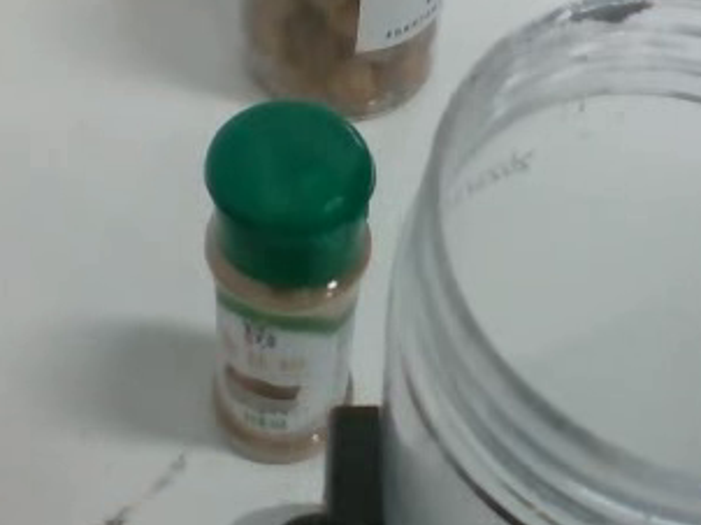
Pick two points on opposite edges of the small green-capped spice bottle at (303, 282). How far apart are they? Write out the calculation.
Real size ~ 3.1 cm
Edges: (217, 282), (358, 282)
Size in the image = 358 - 217 = 141 px
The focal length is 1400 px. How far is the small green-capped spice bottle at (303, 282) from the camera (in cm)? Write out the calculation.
Depth = focal length * real size / size in the image = 1400 * 3.1 / 141 = 30.8 cm
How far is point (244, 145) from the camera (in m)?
0.296
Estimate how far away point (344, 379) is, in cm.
35.6
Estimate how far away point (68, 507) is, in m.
0.357
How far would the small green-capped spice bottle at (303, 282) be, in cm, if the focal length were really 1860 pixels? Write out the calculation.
Depth = focal length * real size / size in the image = 1860 * 3.1 / 141 = 40.9 cm
